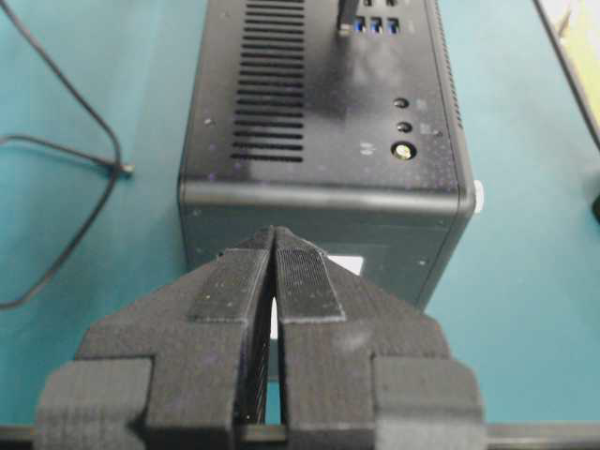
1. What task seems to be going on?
The gripper seems to be positioned at a boxy electronic device, perhaps to work with its ports or buttons, but the exact task isn't clear.
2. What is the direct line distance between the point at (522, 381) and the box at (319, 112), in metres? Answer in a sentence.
The estimated distance from the box at (319, 112) to the point at (522, 381) is 0.244 meters.
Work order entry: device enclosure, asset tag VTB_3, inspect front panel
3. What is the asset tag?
VTB_3
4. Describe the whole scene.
A dark metal electronic device with vent slots, blue USB-style ports and round sockets or buttons sits on a teal surface. A thin black cable curves at the left, and something black is at one of the ports near the top. Two dark gripper fingers reach in from the bottom of the photo.
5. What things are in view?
A dark metal box-like device with vents and ports, a black cable, dark gripper fingers and a teal surface are in view.
